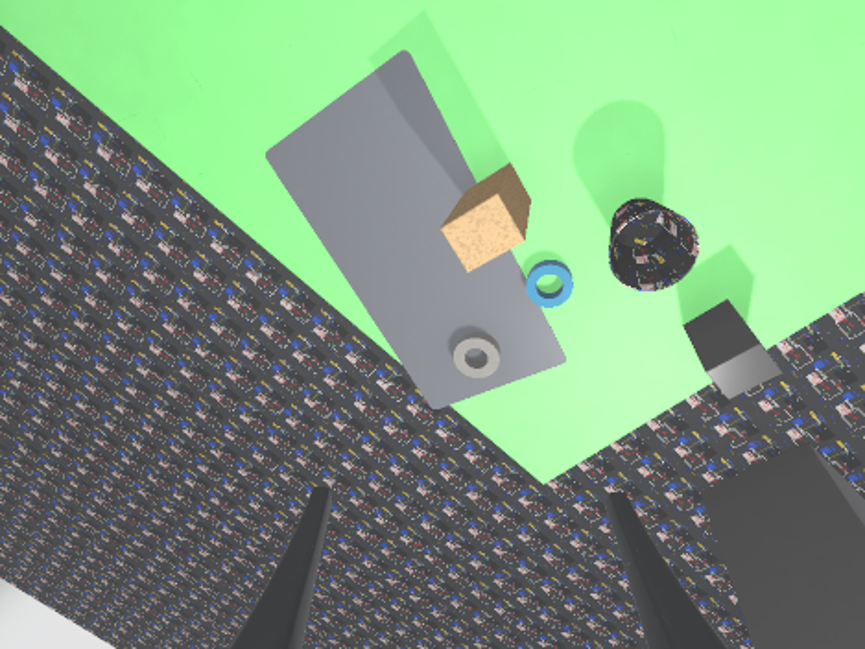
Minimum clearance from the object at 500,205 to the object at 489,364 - 0.144 m
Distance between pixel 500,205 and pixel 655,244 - 0.227 m
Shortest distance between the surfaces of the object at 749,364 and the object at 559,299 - 0.142 m
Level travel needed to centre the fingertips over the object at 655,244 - 0.131 m
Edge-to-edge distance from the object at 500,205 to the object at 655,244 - 0.081 m
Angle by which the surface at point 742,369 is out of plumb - 90°
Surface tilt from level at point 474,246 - 0°
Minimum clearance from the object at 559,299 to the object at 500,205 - 0.071 m
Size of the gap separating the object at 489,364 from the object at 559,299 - 0.080 m
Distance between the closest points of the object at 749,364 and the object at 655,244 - 0.100 m
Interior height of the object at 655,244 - 0.100 m
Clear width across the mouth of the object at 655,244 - 0.077 m
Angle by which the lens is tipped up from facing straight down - 29°
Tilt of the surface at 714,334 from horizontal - 90°
